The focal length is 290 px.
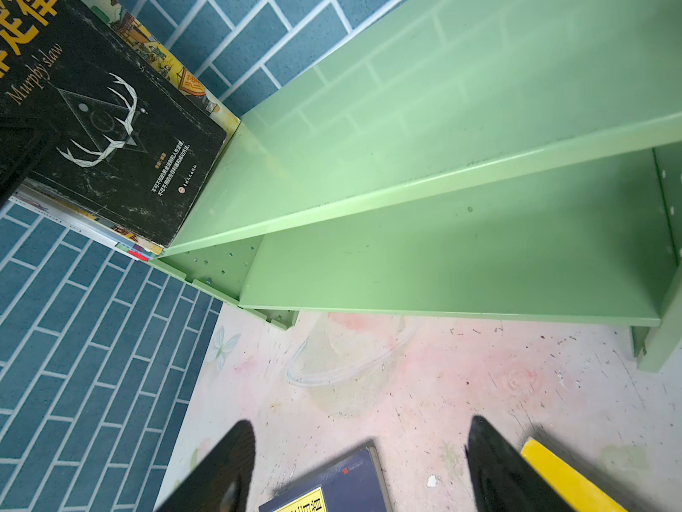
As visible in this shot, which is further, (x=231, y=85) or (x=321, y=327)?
(x=321, y=327)

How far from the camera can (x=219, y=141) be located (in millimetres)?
356

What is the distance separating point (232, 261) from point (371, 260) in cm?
26.0

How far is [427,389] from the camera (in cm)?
35.6

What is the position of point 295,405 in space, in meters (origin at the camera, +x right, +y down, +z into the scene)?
(-0.074, 0.230, 0.468)

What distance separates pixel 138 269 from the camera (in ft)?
2.276

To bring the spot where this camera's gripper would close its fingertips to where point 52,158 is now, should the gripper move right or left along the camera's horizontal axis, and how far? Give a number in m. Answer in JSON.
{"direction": "left", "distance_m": 0.257}

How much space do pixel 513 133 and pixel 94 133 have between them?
0.353 meters

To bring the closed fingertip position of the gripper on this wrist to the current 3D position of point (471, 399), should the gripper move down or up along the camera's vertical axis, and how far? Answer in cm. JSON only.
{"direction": "down", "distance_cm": 10.1}

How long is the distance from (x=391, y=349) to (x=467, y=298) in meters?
0.194

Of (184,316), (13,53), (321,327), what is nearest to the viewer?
(13,53)

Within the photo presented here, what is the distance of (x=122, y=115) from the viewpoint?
301 millimetres

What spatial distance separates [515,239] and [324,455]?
0.360 m

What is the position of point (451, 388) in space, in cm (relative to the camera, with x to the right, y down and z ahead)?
(13.5, 15.1, 33.9)

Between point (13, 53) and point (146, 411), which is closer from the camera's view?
point (13, 53)

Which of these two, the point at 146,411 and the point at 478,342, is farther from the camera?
the point at 146,411

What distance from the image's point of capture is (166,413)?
665 millimetres

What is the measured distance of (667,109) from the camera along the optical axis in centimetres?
8.2

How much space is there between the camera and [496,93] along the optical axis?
0.424ft

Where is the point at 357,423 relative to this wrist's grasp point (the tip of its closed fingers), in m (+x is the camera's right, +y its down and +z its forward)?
(0.020, 0.163, 0.296)

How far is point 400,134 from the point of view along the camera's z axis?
0.517 feet

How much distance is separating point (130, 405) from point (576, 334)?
798 millimetres

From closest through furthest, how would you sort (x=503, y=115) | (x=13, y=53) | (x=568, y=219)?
(x=503, y=115)
(x=568, y=219)
(x=13, y=53)

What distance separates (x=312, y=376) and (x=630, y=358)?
402 mm

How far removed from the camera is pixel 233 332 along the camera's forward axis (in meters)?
0.681

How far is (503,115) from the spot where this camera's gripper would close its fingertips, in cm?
12.9

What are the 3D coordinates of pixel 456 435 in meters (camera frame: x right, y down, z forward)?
(0.131, 0.190, 0.312)
